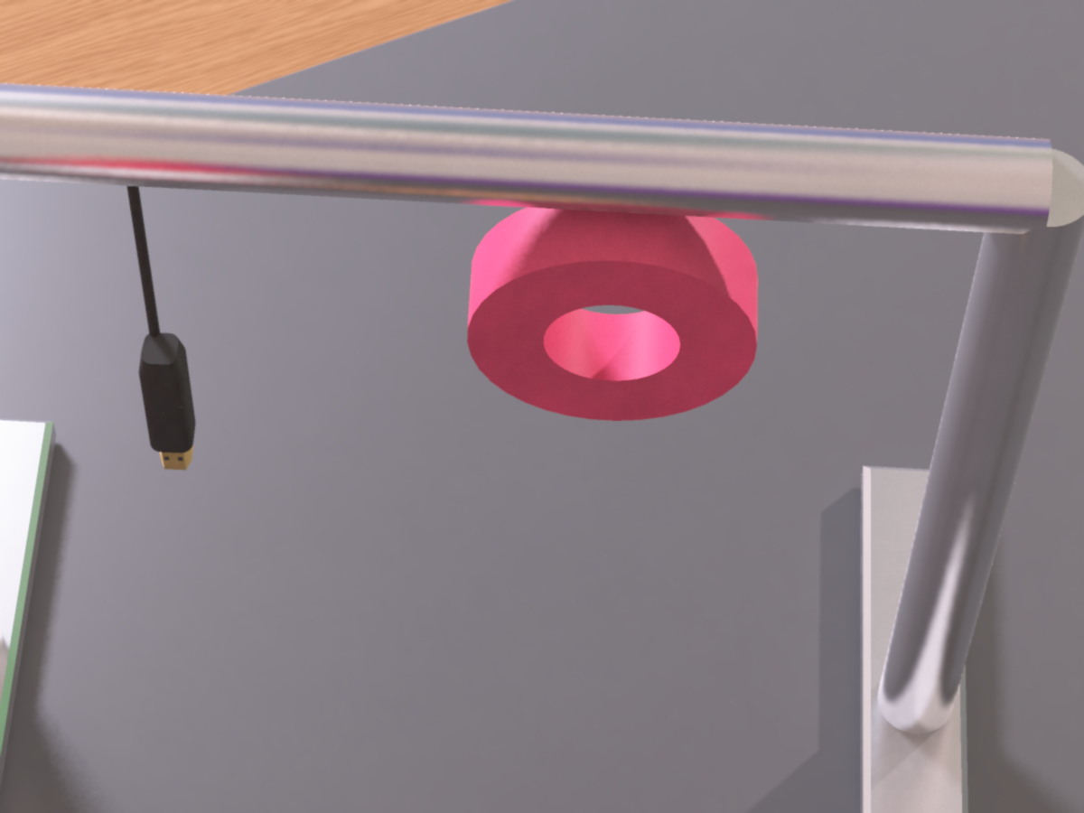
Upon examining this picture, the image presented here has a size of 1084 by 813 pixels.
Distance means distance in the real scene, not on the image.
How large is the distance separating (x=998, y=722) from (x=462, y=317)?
0.213 m

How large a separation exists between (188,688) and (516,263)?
262 mm

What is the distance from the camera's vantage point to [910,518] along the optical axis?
3.199 feet

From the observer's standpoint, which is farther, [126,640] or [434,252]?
[434,252]

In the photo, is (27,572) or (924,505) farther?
(27,572)

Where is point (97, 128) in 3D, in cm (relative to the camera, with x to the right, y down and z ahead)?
(-9.9, -6.2, 72.1)

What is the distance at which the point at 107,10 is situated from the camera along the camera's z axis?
2090mm

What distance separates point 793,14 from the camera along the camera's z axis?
109.4cm

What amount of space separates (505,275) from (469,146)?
0.035 meters

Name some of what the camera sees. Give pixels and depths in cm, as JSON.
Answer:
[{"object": "plug", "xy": [168, 399], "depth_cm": 80.5}]

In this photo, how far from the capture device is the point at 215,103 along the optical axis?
724 mm

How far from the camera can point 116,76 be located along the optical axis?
6.764 feet

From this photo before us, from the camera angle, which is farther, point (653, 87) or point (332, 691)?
point (653, 87)

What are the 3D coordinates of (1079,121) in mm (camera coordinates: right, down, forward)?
(178, -94, 1072)

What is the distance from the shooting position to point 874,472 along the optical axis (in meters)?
0.983

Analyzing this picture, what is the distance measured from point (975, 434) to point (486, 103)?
31.8 cm

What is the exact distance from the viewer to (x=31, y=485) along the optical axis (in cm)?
97.6

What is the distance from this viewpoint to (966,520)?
83.4cm
